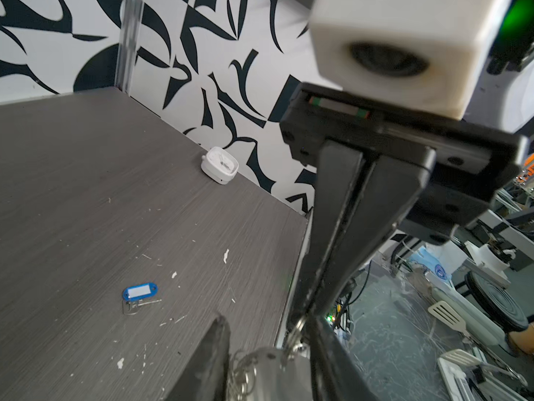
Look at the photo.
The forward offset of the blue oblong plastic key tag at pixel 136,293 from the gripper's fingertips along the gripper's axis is 21cm.
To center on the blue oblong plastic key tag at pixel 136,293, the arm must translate left.
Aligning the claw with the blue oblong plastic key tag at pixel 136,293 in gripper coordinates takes 20cm to the left and 21cm down.
